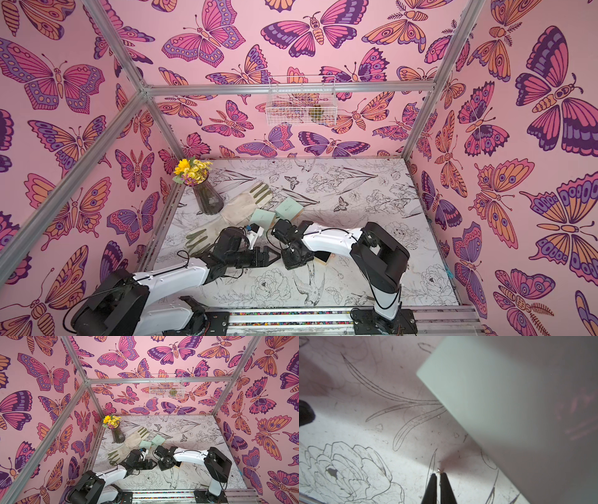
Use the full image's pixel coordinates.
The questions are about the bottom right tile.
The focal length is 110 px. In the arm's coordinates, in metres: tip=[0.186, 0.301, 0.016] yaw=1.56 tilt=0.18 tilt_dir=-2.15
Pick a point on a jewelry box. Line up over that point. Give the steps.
Jewelry box: pixel (506, 395)
Spot straight below the gripper: (440, 470)
Offset right in the image ≈ 0.027 m
Offset up in the image ≈ 0.073 m
Image right, in the arm's axes = (cos(yaw), sin(yaw)) = (cos(1.56), sin(1.56)) = (0.011, 1.000)
Image up, in the arm's axes = (-sin(yaw), cos(yaw)) = (-1.000, 0.011)
Move = offset right × image right + offset up × image up = 0.027 × (0.011, 1.000) + 0.073 × (-1.000, 0.011) = (-0.073, 0.028) m
Goal = tip + move = (0.186, 0.301) + (-0.073, 0.028) = (0.113, 0.329) m
Length of the move = √((-0.073)² + 0.028²) = 0.078 m
Lined up before the move (within 0.02 m)? 0.078 ≥ 0.02, so no
